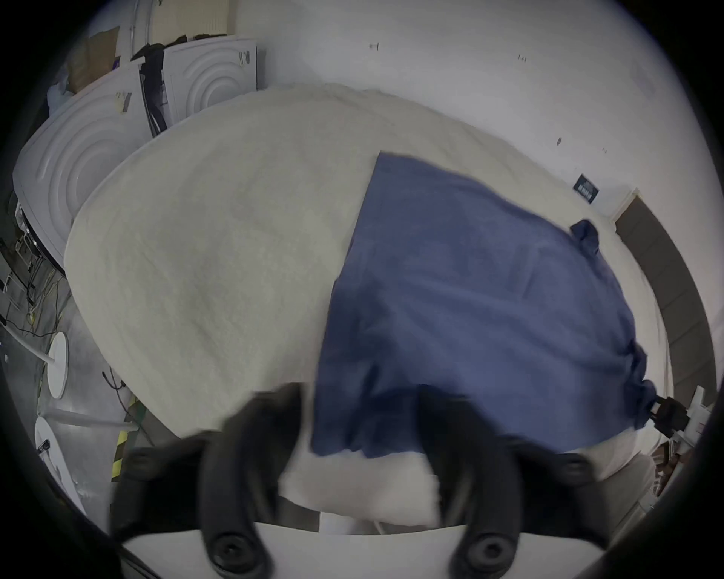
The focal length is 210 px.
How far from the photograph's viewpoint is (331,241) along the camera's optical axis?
0.605 feet

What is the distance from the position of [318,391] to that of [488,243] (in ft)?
0.77

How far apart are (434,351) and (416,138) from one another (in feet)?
1.34

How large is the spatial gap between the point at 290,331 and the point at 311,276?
1.83 inches

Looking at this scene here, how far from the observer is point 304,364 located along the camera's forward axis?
13.4 cm

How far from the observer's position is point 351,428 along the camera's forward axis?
0.12 meters

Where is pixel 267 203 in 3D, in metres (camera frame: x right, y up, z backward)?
(-0.099, 0.091, -0.198)

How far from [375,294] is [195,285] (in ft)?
0.49

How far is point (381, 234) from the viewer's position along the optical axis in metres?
0.20

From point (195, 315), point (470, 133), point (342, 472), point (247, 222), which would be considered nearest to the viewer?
point (342, 472)

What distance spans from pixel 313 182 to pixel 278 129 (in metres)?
0.21

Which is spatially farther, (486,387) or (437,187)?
(437,187)

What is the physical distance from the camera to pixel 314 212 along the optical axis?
20.0 cm

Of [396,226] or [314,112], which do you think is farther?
[314,112]

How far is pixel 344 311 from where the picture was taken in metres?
0.16

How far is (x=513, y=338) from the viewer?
16.4cm

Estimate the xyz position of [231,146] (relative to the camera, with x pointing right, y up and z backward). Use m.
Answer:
(-0.218, 0.241, -0.262)

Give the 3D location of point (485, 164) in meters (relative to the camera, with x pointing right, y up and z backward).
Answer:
(0.268, 0.274, -0.365)

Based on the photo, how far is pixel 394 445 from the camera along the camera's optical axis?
113mm

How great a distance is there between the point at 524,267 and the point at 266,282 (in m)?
0.28

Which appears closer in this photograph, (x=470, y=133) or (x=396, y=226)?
(x=396, y=226)

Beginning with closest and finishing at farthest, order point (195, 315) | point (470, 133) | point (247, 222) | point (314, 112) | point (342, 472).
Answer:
point (342, 472) < point (195, 315) < point (247, 222) < point (314, 112) < point (470, 133)

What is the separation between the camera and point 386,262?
181mm
